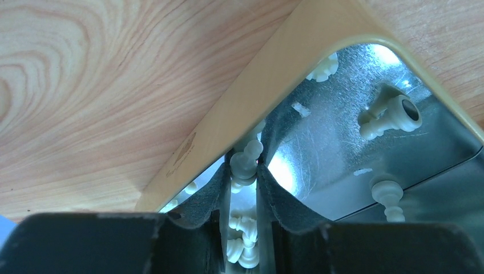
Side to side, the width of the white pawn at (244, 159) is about 0.013 m.
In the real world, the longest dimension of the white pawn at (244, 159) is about 0.021 m.
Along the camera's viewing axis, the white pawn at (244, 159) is 0.133 m out.
